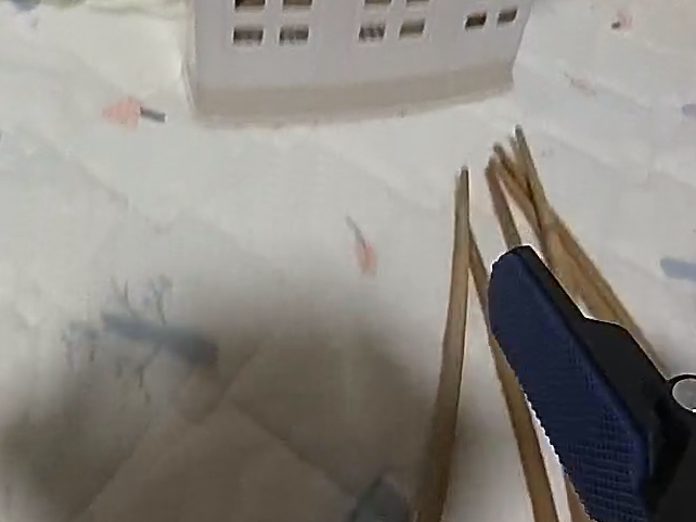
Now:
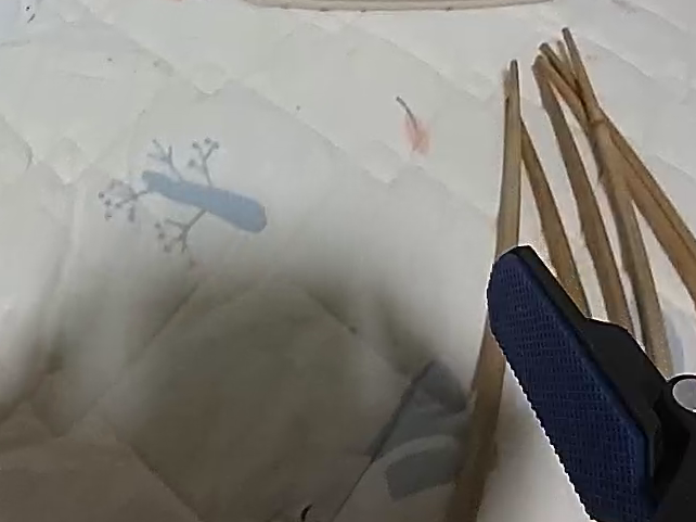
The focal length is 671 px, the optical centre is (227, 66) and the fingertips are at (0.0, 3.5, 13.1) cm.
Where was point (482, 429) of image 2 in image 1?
out of view
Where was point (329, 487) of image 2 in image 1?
out of view
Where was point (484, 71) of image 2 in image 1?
[435, 179]
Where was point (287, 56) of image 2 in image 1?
[239, 181]
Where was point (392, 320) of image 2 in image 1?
[339, 443]
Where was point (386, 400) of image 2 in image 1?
[333, 520]
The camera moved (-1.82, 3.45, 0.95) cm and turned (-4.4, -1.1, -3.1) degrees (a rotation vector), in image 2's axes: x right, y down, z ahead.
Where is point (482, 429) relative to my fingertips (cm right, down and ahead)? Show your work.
Match in image 1: out of view, so can't triangulate
Estimated depth ≈ 17.2 cm
Right of the camera ≈ 7.8 cm
Down from the camera ≈ 11.1 cm
From the fingertips = (right, down, depth) - fingertips = (7.8, 11.1, 17.2) - (0.0, 3.5, 13.1) = (7.8, 7.6, 4.1) cm
Would closing now pinch that exact spot? no
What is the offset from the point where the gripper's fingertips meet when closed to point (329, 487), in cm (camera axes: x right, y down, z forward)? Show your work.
Match in image 1: out of view, so can't triangulate
Estimated depth ≈ 15.9 cm
Right of the camera ≈ 2.8 cm
Down from the camera ≈ 11.8 cm
From the fingertips = (right, down, depth) - fingertips = (2.8, 11.8, 15.9) - (0.0, 3.5, 13.1) = (2.8, 8.3, 2.8) cm
Would closing now pinch that exact spot? no
